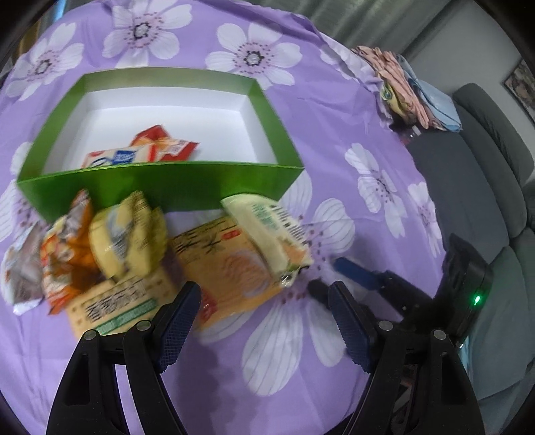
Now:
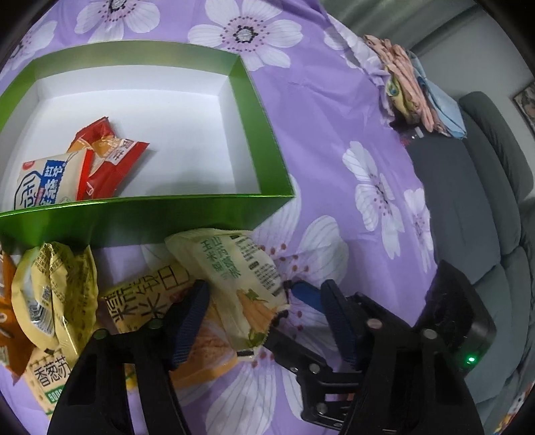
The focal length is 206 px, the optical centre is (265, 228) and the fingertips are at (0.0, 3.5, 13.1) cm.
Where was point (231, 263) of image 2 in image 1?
[272, 221]
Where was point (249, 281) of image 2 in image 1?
[285, 234]
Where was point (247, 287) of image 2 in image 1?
[284, 236]
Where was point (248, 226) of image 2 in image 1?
[275, 198]
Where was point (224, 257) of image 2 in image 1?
[267, 217]
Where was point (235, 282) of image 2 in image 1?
[275, 232]
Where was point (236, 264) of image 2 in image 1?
[275, 222]
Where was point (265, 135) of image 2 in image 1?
[282, 134]
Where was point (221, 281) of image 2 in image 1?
[265, 230]
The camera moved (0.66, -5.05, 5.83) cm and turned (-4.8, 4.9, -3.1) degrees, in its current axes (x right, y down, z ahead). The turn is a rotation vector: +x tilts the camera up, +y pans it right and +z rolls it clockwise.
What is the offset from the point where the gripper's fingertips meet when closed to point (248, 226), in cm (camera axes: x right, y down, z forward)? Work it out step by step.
Same point in image 1: (275, 198)
Lens distortion: small
Without the rotation = (275, 198) rotated by (4.8, -4.9, 3.1) degrees = (259, 180)
Shift in y = 180 - 226 = -46 px
Pixels from centre = 180 - 228 = -48 px
Depth = (focal length * move down - pixels from centre * move ahead) / shift = (206 * (-5.05) - (-48) * 5.83) / (-46) = (-1040.3 - (-279.84)) / (-46) = -760.46 / (-46) = 16.5 cm
Right of the camera = (x - centre x) * depth / focal length = (248 - 265) * 16.5 / 206 = -1.4 cm
Down from the camera = (y - centre y) * depth / focal length = (226 - 228) * 16.5 / 206 = -0.2 cm
Offset = (right, down, depth) - fingertips = (-1.4, -0.2, 16.5) - (0.0, 3.5, 13.1) = (-1.4, -3.7, 3.4) cm
Between the fingers? no
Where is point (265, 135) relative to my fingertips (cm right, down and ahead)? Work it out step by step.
Same point in image 1: (282, 134)
Lens distortion: too large to triangulate
Depth: about 14.4 cm
Right of the camera: about 0.0 cm
Down from the camera: about -7.0 cm
Offset = (right, down, depth) - fingertips = (0.0, -7.0, 14.4) - (0.0, 3.5, 13.1) = (0.0, -10.5, 1.3) cm
Between the fingers? no
